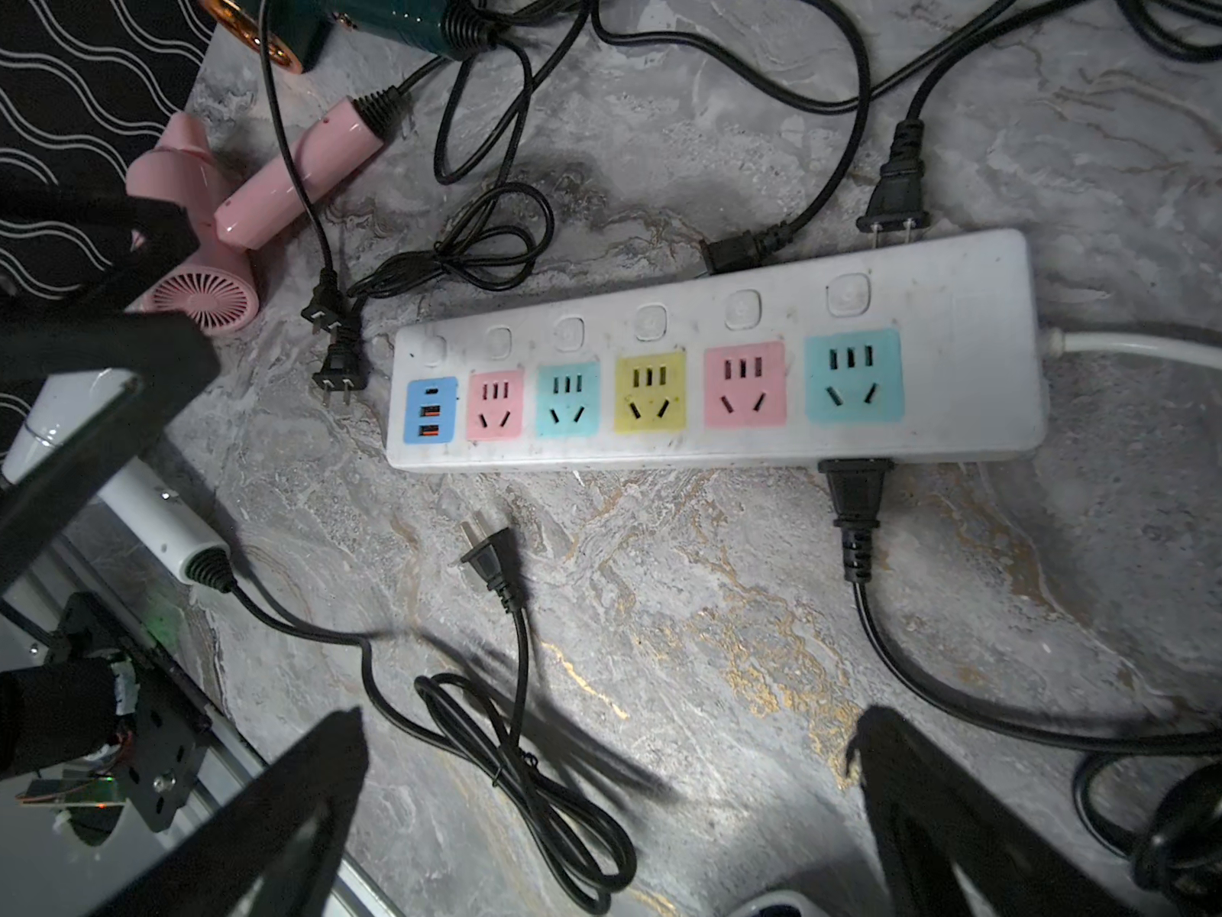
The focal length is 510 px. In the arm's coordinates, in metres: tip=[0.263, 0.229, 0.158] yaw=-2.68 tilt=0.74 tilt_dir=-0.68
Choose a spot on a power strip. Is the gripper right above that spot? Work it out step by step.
Power strip: pixel (864, 351)
Where the gripper would land: (735, 634)
Offset right in the picture: about 0.059 m
Offset up in the picture: about 0.106 m
Picture right, in the arm's axes = (cos(yaw), sin(yaw)) = (cos(-2.68), sin(-2.68)) = (-0.895, -0.445)
Picture up, in the arm's axes = (-sin(yaw), cos(yaw)) = (0.445, -0.895)
Move = offset right * picture right + offset up * picture up = 0.059 * (-0.895, -0.445) + 0.106 * (0.445, -0.895) = (-0.006, -0.121) m
Goal = tip + move = (0.263, 0.229) + (-0.006, -0.121) = (0.257, 0.108) m
Length of the move = sqrt((-0.006)^2 + (-0.121)^2) = 0.121 m
Lined up (within 0.02 m)? 0.121 >= 0.02, so no
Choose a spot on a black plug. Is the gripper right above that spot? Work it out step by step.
Black plug: pixel (855, 475)
Where the gripper would land: (735, 634)
Offset right in the picture: about 0.053 m
Offset up in the picture: about 0.062 m
Picture right, in the arm's axes = (cos(yaw), sin(yaw)) = (cos(-2.68), sin(-2.68)) = (-0.895, -0.445)
Picture up, in the arm's axes = (-sin(yaw), cos(yaw)) = (0.445, -0.895)
Move = offset right * picture right + offset up * picture up = 0.053 * (-0.895, -0.445) + 0.062 * (0.445, -0.895) = (-0.020, -0.079) m
Goal = tip + move = (0.263, 0.229) + (-0.020, -0.079) = (0.243, 0.150) m
Length of the move = sqrt((-0.020)^2 + (-0.079)^2) = 0.081 m
Lined up (within 0.02 m)? 0.081 >= 0.02, so no
